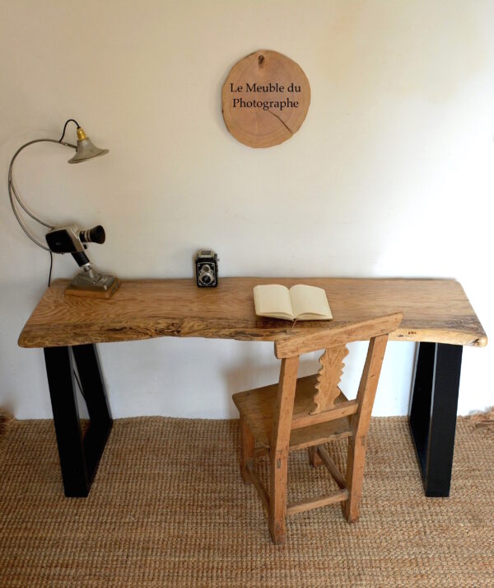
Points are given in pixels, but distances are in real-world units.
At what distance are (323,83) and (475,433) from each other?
163cm

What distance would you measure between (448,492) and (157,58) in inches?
75.4

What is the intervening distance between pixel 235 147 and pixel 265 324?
25.4 inches

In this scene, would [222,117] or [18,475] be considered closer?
[222,117]

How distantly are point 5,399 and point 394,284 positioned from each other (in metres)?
1.80

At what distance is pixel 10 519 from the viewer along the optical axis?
6.79 ft

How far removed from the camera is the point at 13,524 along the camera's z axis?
2049 mm

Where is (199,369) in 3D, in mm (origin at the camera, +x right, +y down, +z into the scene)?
(-208, 334, 2402)

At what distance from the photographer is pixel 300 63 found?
182 centimetres

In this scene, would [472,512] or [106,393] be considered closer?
[472,512]

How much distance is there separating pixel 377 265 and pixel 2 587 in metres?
1.77

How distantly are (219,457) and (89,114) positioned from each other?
1.45m

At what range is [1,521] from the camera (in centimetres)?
206

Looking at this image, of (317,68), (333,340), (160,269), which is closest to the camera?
(333,340)

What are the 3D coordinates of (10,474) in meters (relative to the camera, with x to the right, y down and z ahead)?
(-0.98, 0.75, 2.26)

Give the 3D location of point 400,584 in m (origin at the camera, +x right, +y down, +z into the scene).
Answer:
(0.51, 0.97, 1.82)

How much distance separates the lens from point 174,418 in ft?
8.27

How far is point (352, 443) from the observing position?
1863mm

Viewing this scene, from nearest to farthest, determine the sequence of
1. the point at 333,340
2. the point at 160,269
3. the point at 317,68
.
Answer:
the point at 333,340 < the point at 317,68 < the point at 160,269

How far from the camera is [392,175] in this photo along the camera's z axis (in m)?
2.00

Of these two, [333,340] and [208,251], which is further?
[208,251]

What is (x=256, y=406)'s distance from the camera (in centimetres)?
194

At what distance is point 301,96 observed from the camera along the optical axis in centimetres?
185
